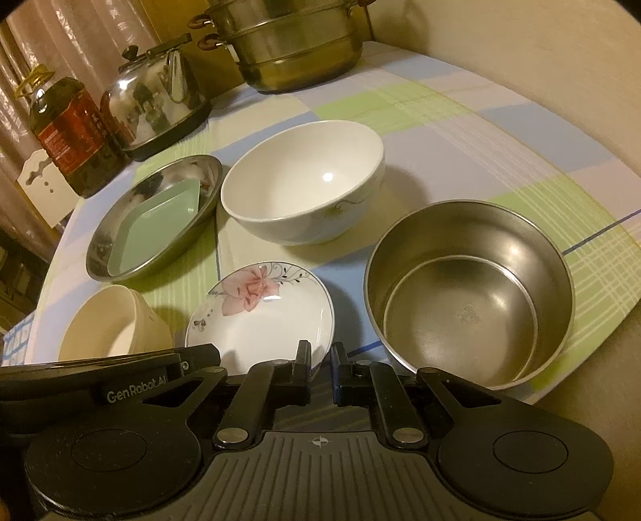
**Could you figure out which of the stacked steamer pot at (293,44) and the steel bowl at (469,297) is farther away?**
stacked steamer pot

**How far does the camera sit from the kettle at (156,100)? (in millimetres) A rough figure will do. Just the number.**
445

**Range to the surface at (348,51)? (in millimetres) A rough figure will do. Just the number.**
437

